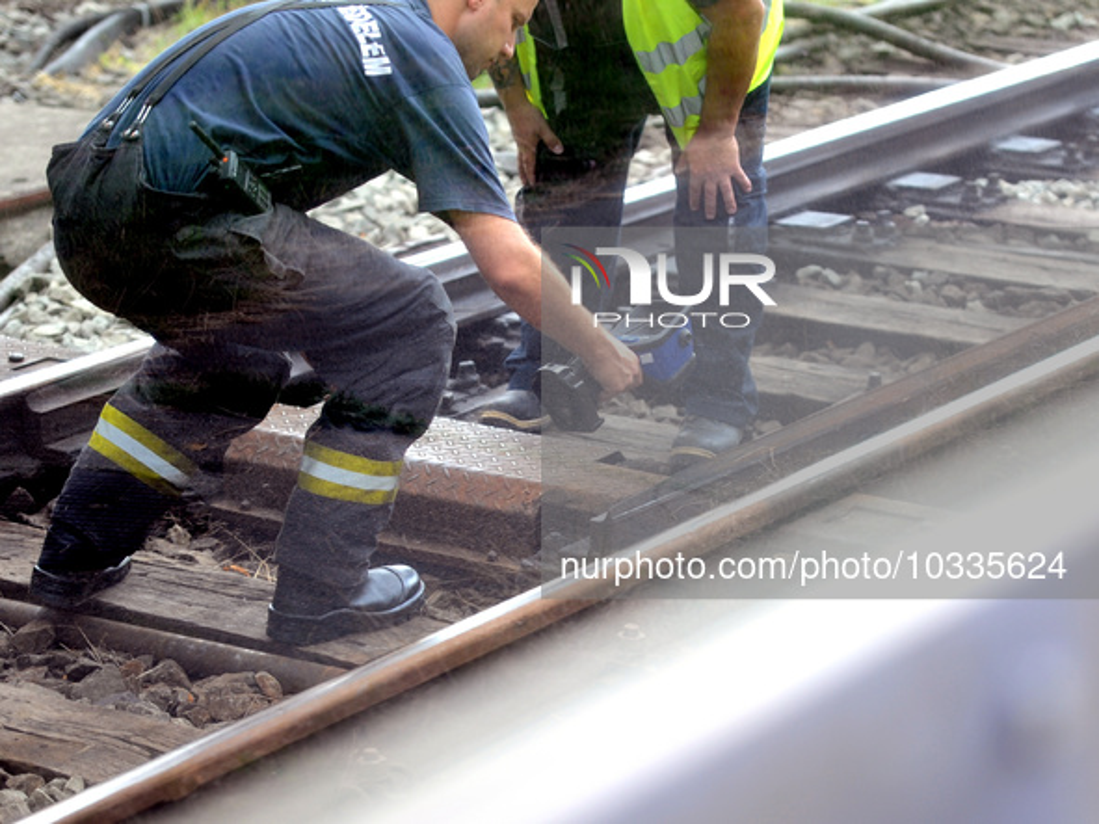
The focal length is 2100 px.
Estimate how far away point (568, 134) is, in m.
5.11
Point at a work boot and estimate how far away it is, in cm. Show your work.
Pixel: (341, 607)
Edge pixels: (268, 618), (423, 592)
Apparent span = √((423 - 268)² + (618 - 592)²) = 157 px
Physical span ≈ 30.0 cm
Depth = focal length · physical span / apparent span = 2100 · 30.0 / 157 = 401.3 cm
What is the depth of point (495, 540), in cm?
429.4
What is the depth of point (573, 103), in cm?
502.6
